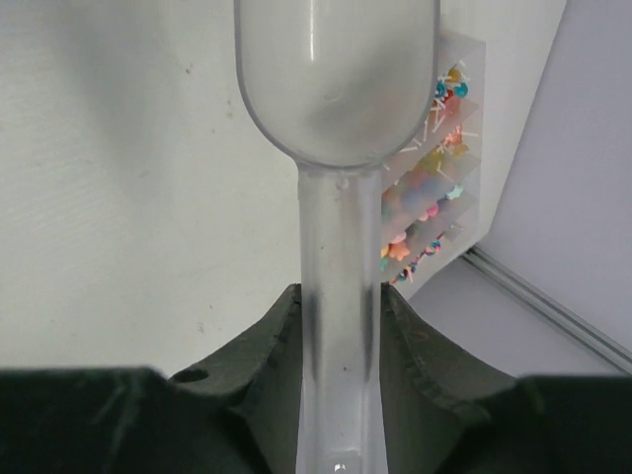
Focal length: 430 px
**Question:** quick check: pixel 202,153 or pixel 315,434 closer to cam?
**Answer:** Pixel 315,434.

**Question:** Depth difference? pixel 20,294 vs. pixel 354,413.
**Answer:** ~15.2 cm.

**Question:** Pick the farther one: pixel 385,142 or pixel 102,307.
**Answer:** Pixel 102,307.

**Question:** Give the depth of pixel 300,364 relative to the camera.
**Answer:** ~11.6 cm.

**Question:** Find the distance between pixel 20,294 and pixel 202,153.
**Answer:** ~14.6 cm.

